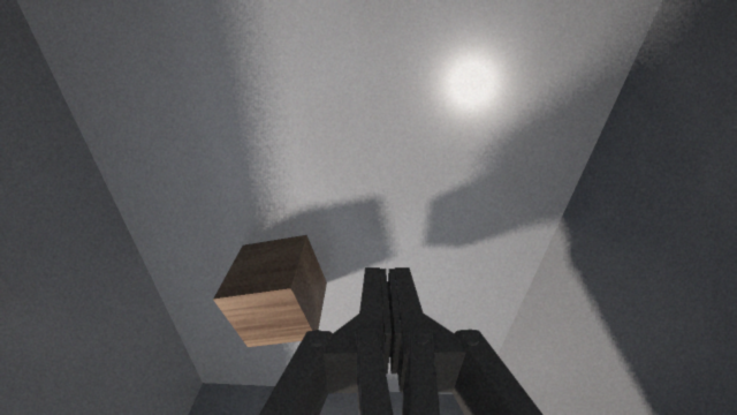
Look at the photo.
<question>The block at x=273, y=292 is how far from the camera? [inches] Digits only.</question>
<answer>4.6</answer>
<question>The bin at x=377, y=157 is how far from the camera? [inches] Digits only.</question>
<answer>4.7</answer>
<question>The surface at x=475, y=220 is how far from the camera? [inches] Digits only.</question>
<answer>5.3</answer>
<question>The surface at x=6, y=407 is how far from the camera? [inches] Digits only.</question>
<answer>3.8</answer>
